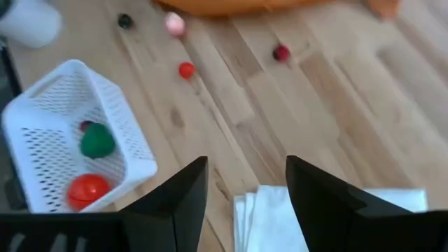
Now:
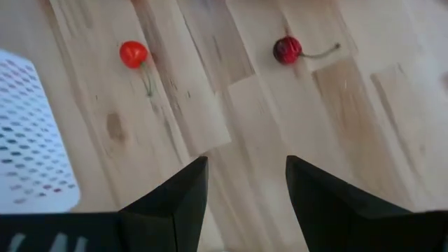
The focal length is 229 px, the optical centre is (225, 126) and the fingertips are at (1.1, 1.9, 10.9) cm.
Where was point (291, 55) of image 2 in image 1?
[283, 55]
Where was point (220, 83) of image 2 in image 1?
[242, 80]
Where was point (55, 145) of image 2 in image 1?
[137, 137]
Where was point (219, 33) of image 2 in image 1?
[237, 51]
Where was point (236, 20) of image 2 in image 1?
[247, 42]
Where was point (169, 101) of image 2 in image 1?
[211, 96]
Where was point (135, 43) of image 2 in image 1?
[187, 63]
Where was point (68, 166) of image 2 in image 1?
[147, 148]
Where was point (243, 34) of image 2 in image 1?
[252, 48]
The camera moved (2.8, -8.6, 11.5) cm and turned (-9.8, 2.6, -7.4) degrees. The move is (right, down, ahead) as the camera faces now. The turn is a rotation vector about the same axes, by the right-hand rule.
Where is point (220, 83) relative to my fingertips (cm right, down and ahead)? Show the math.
Match in image 1: (242, 80)
Lens distortion: small
Without the rotation = (242, 80) rotated by (9.8, -2.6, 7.4) degrees = (241, 40)
Disparity in y = 40 - 83 = -43 px
Pixels from centre = 40 - 126 = -86 px
Depth = (focal length * move down - pixels from centre * move ahead) / disparity = (229 * (-8.6) - (-86) * 11.5) / (-43) = (-1969.4 - (-989)) / (-43) = -980.4 / (-43) = 22.8 cm
Right of the camera = (x - centre x) * depth / focal length = (220 - 225) * 22.8 / 229 = -0.5 cm
Down from the camera = (y - centre y) * depth / focal length = (83 - 126) * 22.8 / 229 = -4.3 cm
From the fingertips = (right, down, depth) - fingertips = (-0.5, -4.3, 22.8) - (1.1, 1.9, 10.9) = (-1.6, -6.2, 11.9) cm
If I closed now, would that point be between the fingertips? no
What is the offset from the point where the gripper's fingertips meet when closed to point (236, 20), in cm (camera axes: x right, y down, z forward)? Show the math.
Match in image 1: (247, 42)
Lens distortion: small
Without the rotation = (247, 42) rotated by (9.8, -2.6, 7.4) degrees = (252, -2)
Disparity in y = -2 - 20 = -22 px
Pixels from centre = -2 - 126 = -128 px
Depth = (focal length * move down - pixels from centre * move ahead) / disparity = (229 * (-8.6) - (-128) * 11.5) / (-22) = (-1969.4 - (-1472)) / (-22) = -497.4 / (-22) = 22.6 cm
Right of the camera = (x - centre x) * depth / focal length = (236 - 225) * 22.6 / 229 = 1.1 cm
Down from the camera = (y - centre y) * depth / focal length = (20 - 126) * 22.6 / 229 = -10.5 cm
From the fingertips = (right, down, depth) - fingertips = (1.1, -10.5, 22.6) - (1.1, 1.9, 10.9) = (0.0, -12.4, 11.7) cm
If I closed now, would that point be between the fingertips? no
